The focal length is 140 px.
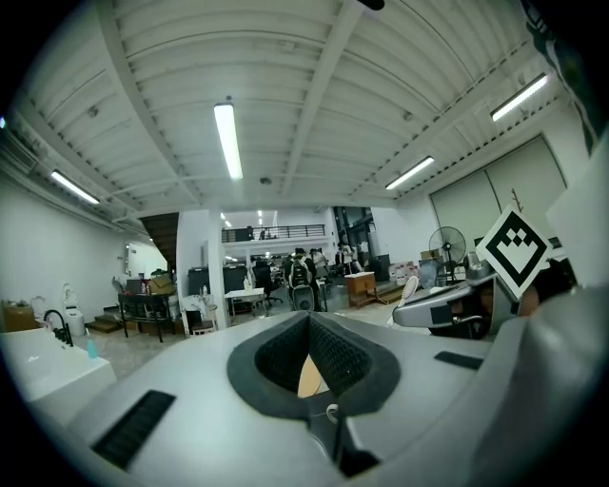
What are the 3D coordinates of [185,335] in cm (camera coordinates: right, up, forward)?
(-236.0, -183.8, 199.7)

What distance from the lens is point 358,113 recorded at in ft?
4.548

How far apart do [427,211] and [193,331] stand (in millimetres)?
5809

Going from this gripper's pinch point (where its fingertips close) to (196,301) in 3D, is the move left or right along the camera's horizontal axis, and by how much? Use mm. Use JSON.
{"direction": "left", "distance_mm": 1834}

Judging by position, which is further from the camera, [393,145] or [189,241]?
[189,241]

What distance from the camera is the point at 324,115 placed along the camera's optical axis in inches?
55.87

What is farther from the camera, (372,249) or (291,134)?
(372,249)

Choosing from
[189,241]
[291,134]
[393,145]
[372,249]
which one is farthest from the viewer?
[372,249]

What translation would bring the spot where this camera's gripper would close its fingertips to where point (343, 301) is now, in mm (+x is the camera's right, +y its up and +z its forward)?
(882, -1361, 3073)

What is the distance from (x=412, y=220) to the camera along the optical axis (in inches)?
150.82

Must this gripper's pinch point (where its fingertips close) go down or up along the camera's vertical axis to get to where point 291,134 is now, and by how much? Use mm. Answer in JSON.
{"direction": "up", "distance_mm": 1502}

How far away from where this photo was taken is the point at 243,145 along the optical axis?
1.699 meters

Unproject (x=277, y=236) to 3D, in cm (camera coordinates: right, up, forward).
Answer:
(-109.2, 18.6, 536.3)

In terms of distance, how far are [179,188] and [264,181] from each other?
6.134ft

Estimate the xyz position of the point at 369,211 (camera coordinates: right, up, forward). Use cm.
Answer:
(229.1, 107.3, 488.5)

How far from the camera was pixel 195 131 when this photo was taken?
1260 millimetres

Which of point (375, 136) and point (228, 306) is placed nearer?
point (375, 136)

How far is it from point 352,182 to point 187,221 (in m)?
4.059

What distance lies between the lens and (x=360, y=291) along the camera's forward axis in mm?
2963

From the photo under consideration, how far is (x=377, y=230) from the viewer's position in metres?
5.024

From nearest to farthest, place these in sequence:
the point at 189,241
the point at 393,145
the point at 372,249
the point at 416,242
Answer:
1. the point at 393,145
2. the point at 189,241
3. the point at 416,242
4. the point at 372,249

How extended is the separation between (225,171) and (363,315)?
3669 mm

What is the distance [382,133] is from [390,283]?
3721 millimetres

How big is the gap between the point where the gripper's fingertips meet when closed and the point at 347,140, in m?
2.429

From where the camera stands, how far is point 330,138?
1804mm

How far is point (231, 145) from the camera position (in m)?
1.343

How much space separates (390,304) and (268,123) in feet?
12.579
